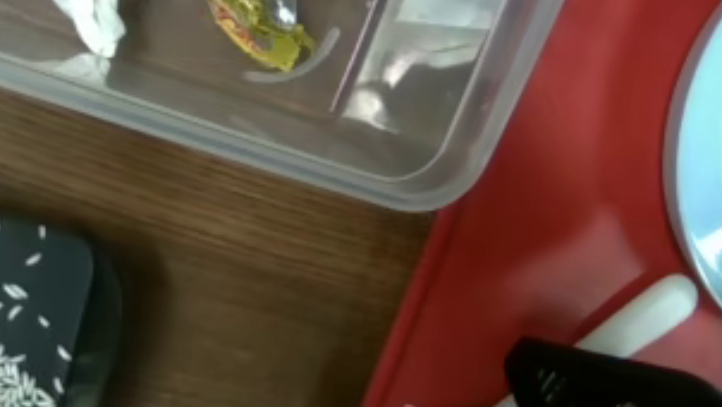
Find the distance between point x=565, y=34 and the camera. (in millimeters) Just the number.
307

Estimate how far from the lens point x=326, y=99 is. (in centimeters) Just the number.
28.4

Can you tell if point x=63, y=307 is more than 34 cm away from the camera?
No

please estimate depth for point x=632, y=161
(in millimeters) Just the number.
328

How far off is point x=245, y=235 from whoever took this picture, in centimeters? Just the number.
28.6

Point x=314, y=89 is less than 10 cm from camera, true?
No

